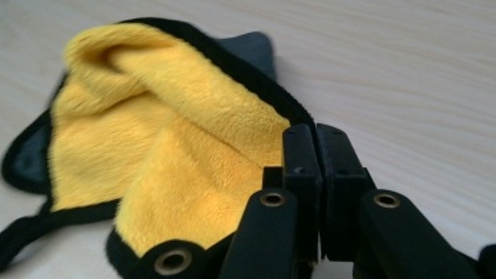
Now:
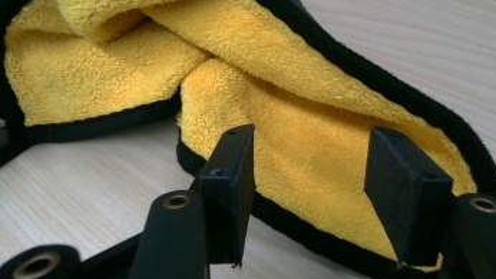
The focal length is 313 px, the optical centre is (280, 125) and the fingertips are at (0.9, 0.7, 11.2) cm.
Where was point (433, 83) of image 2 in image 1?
[429, 150]
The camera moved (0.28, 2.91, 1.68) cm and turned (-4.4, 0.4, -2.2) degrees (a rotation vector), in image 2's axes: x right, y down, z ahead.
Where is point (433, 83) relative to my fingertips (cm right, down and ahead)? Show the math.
Match in image 1: (429, 150)
Lens distortion: small
With the camera's turn undone = (429, 150) rotated by (4.4, -0.4, 2.2) degrees = (425, 131)
Parallax in y = 131 - 83 = 48 px
Pixels from centre = 131 - 125 = 6 px
Depth = (focal length · move down - pixels from centre · move ahead) / parallax = (313 · 2.91 - 6 · 1.68) / 48 = (910.83 - 10.08) / 48 = 900.75 / 48 = 18.8 cm
Right of the camera = (x - centre x) · depth / focal length = (433 - 280) · 18.8 / 313 = 9.2 cm
Down from the camera = (y - centre y) · depth / focal length = (83 - 125) · 18.8 / 313 = -2.5 cm
Offset = (right, down, depth) - fingertips = (9.2, -2.5, 18.8) - (0.9, 0.7, 11.2) = (8.3, -3.2, 7.6) cm
Between the fingers? no
